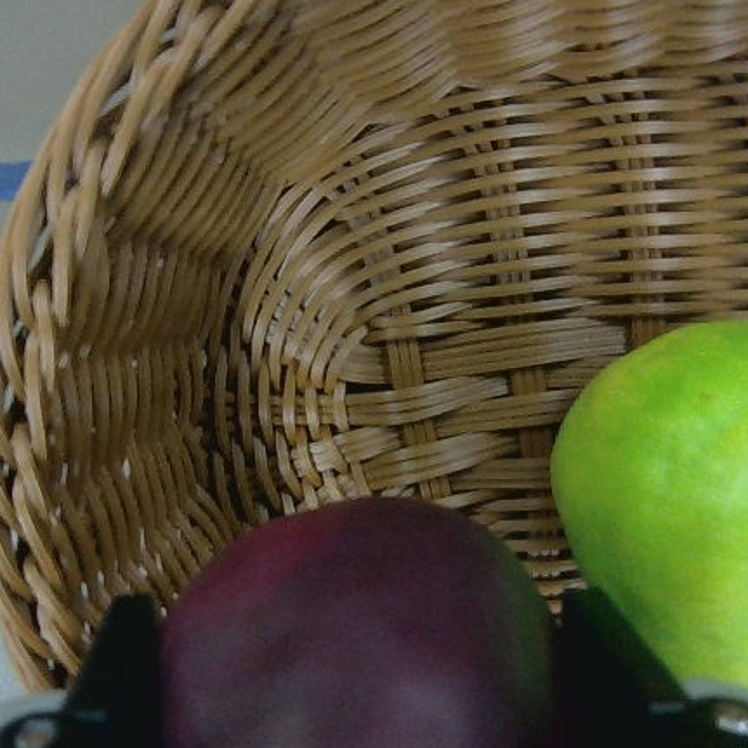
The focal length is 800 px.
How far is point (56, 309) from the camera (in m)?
0.148
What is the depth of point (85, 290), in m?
0.153
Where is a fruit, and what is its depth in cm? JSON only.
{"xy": [698, 465], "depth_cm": 14.9}
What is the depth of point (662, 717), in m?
0.108
